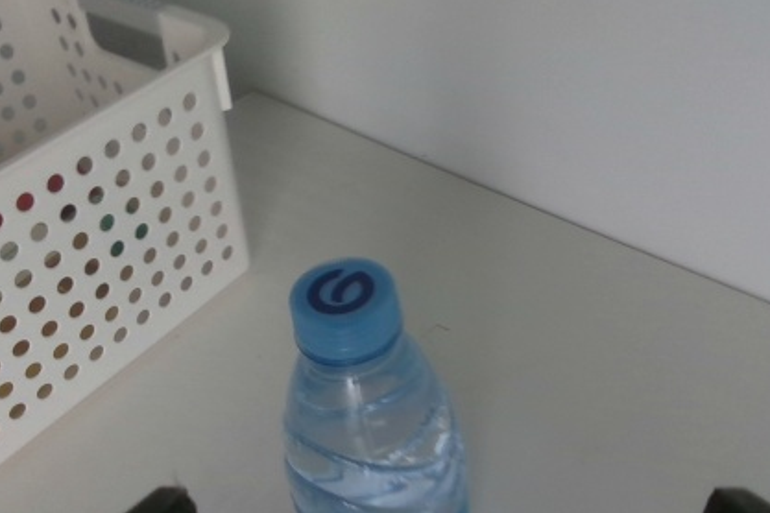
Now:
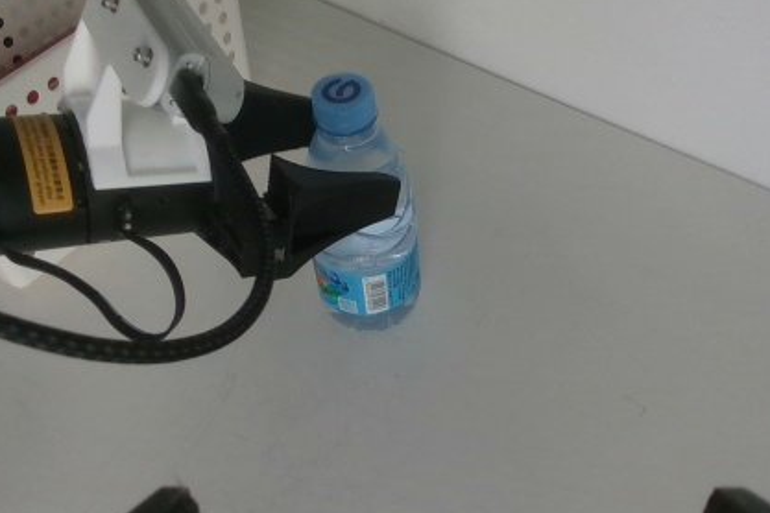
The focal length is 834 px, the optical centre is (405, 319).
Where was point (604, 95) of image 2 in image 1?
[730, 258]
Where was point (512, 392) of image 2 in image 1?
out of view
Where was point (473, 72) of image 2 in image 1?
[541, 221]
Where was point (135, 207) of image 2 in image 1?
moved
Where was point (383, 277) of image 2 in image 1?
out of view
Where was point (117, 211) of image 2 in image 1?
moved
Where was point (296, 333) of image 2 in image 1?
out of view
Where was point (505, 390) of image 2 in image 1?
out of view
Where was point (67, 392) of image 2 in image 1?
out of view
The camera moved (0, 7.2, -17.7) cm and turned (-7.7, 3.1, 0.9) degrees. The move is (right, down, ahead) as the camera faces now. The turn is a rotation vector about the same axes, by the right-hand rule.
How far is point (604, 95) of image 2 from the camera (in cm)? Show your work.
Same point in image 1: (730, 258)
Lens distortion: small
Without the rotation = (730, 258) rotated by (7.7, -3.1, -0.9) degrees = (683, 141)
Disparity in x = 683 − 604 = 79 px
Pixels from centre = 683 − 405 = 278 px
Depth = (focal length × move right − pixels from centre × move ahead) / disparity = (834 × 0 − 278 × (-17.7)) / 79 = (0 − (-4920.6)) / 79 = 4920.6 / 79 = 62.3 cm
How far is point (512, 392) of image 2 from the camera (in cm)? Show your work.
Same point in image 1: out of view, so can't triangulate
Depth by eye ≈ 50.3 cm
